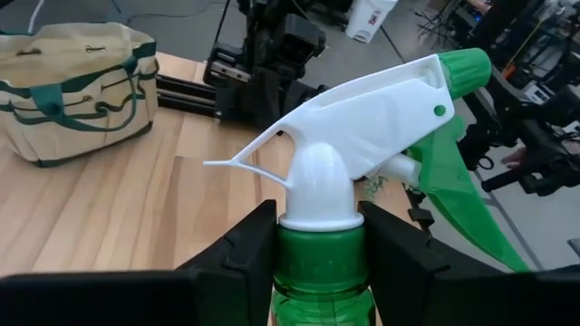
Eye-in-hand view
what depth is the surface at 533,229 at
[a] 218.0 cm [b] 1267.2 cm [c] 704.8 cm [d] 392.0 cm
a
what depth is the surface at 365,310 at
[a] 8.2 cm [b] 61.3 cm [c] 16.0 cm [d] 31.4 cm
a
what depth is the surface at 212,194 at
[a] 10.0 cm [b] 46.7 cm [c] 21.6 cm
b
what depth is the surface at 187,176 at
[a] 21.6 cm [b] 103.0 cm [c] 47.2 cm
c
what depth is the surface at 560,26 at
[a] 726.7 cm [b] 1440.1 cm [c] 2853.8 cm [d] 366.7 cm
d
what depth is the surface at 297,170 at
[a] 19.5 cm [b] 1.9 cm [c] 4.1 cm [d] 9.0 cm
d
